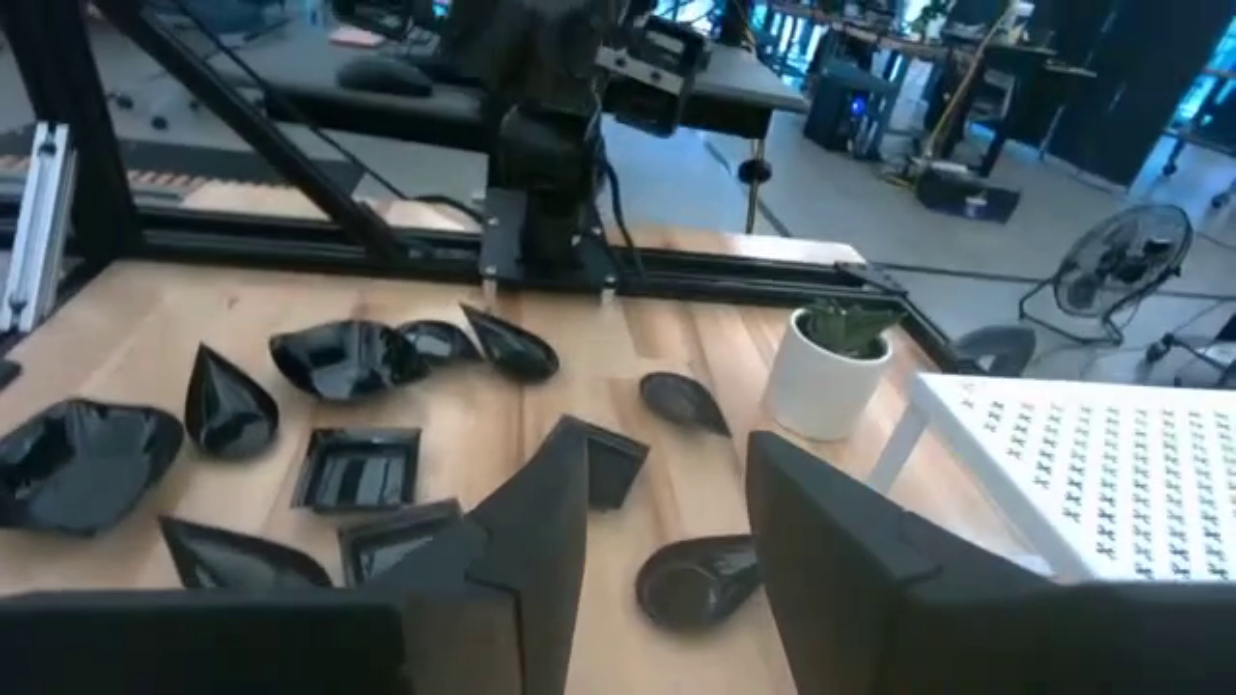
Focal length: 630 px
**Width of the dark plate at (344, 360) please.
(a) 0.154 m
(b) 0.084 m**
(b)

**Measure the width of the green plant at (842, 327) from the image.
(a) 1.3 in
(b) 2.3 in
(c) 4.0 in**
(b)

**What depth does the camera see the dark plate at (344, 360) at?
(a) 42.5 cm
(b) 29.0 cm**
(a)

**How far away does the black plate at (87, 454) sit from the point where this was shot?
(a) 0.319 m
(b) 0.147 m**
(a)

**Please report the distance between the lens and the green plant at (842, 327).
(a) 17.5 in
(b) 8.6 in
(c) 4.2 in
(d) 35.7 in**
(a)

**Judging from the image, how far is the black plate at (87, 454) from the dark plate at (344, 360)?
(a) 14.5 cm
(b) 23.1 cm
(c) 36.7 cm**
(a)

